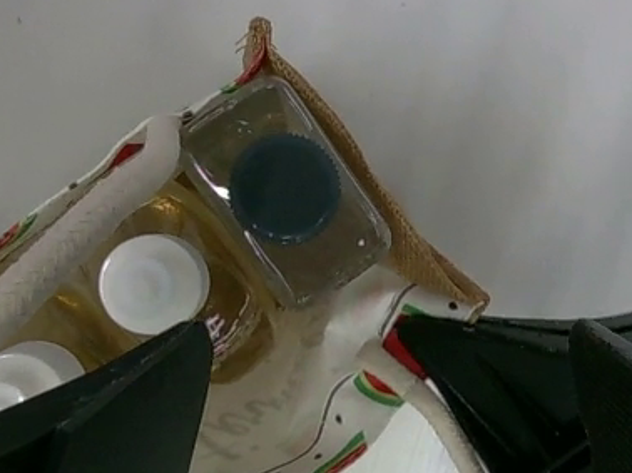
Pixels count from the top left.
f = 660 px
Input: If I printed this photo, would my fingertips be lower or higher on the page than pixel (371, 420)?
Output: Higher.
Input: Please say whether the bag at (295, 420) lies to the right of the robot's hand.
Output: No.
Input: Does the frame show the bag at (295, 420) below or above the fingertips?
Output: Below.
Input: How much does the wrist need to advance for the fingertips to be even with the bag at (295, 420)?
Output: About 5 centimeters.
